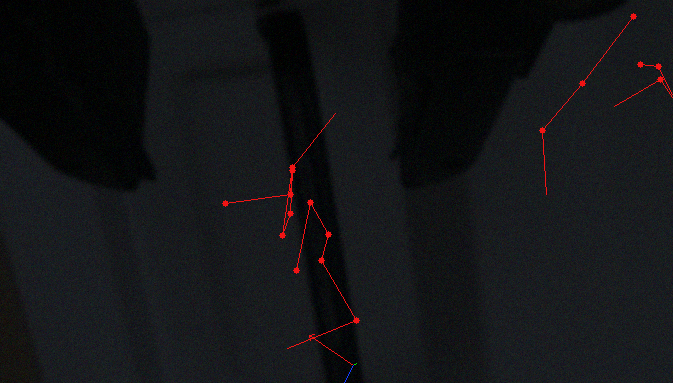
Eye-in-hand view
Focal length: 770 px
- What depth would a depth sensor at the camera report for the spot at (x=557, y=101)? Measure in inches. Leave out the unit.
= 6.4
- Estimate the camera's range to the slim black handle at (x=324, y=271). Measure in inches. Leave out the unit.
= 6.4
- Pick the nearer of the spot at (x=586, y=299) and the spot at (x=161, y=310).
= spot at (x=586, y=299)
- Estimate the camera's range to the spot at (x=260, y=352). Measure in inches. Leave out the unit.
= 8.0
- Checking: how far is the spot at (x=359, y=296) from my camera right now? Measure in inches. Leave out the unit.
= 7.5
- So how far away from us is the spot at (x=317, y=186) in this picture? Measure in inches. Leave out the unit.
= 6.2
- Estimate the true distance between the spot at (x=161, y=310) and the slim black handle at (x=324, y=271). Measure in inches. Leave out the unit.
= 2.7
